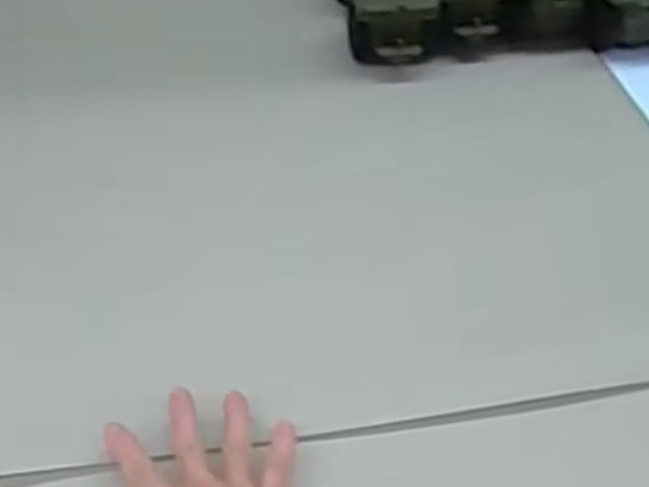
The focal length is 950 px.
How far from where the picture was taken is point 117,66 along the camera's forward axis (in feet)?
3.041

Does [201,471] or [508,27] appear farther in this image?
[508,27]

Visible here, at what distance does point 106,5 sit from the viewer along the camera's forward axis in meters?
1.003

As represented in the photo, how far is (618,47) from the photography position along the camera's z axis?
90.9 cm

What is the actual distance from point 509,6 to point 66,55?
43.2 centimetres

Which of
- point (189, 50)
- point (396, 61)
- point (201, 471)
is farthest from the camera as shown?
point (189, 50)

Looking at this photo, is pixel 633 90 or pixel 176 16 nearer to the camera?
pixel 633 90

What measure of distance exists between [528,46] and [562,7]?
51mm

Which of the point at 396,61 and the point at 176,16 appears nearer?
the point at 396,61

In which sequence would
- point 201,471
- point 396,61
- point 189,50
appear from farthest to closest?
point 189,50 > point 396,61 > point 201,471

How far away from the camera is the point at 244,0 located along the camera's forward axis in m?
0.987

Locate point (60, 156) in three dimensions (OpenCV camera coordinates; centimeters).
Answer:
(-23.2, -7.7, 83.4)

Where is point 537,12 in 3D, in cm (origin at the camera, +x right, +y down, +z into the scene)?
(19.9, -21.5, 88.1)

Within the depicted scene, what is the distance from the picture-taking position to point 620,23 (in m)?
0.876

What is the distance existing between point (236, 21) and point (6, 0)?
0.796ft

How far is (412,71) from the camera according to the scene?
897mm

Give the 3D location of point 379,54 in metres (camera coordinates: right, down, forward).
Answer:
(0.050, -0.171, 0.857)

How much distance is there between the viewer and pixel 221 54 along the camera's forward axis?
3.074 feet

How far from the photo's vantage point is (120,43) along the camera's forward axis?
3.127ft

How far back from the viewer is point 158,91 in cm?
90.4

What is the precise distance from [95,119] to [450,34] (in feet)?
1.121

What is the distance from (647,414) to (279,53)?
50.3 cm

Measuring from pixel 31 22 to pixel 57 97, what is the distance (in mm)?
122
